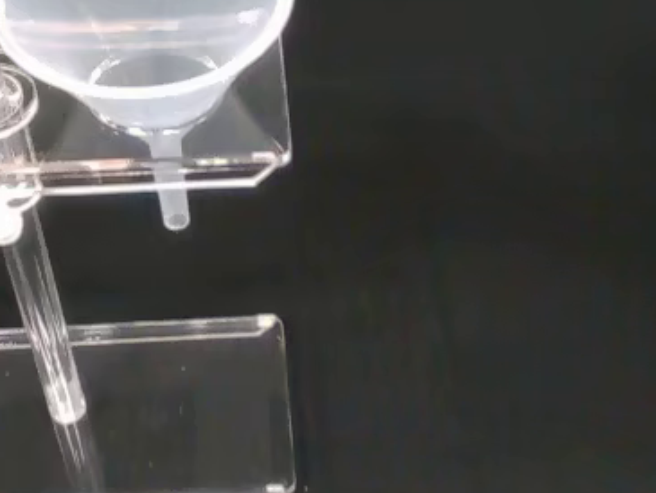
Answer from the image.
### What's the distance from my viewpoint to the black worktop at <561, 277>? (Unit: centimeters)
Depth: 54.9 cm.

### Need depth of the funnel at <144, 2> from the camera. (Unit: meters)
Close to 0.354 m.

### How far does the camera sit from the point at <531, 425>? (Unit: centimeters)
48.9 cm or so.

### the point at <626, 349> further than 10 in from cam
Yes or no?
Yes.

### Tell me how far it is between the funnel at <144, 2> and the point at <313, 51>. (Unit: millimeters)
Close to 323 mm.

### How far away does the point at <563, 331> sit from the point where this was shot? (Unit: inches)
Its depth is about 20.7 in.

